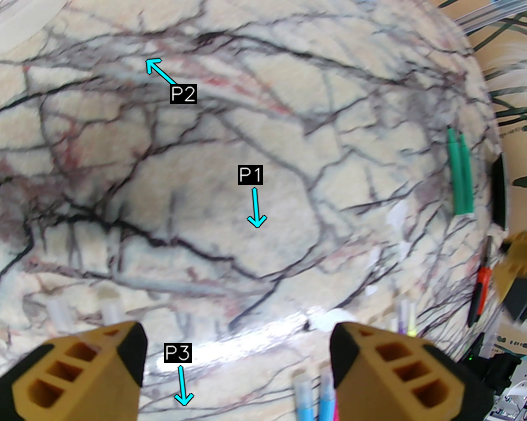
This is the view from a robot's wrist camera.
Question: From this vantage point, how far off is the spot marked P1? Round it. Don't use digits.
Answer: eighteen centimetres

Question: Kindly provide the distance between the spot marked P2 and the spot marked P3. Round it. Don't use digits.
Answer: twenty-five centimetres

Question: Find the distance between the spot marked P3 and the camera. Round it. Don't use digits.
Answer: sixteen centimetres

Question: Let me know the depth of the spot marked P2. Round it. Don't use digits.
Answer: sixteen centimetres

